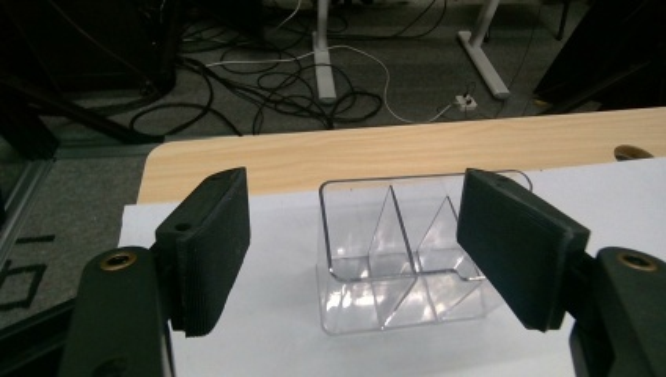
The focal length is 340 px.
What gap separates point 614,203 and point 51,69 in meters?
1.539

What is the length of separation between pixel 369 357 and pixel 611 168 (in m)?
0.318

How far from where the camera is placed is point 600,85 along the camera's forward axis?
3.832 ft

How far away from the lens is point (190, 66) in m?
1.422

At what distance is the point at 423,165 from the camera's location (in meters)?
0.363

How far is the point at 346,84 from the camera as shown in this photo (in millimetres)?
1425

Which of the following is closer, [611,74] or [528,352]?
[528,352]

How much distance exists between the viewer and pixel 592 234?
0.992 ft

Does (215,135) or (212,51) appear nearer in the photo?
(215,135)

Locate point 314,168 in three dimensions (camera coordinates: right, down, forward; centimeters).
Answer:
(-1.9, -2.1, 35.3)

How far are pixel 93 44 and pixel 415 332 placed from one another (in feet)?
4.336

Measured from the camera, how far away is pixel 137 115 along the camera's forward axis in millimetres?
1238

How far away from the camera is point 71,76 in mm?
1181

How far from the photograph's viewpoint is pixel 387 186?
0.668 feet

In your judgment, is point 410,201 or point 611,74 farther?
point 611,74

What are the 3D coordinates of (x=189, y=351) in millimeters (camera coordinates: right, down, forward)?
(-98, 111, 231)

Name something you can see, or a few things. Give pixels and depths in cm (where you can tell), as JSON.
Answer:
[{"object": "organizer", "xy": [401, 259]}, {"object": "bare wooden strip", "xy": [393, 154], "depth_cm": 37.0}]

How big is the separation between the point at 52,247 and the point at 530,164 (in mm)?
1130
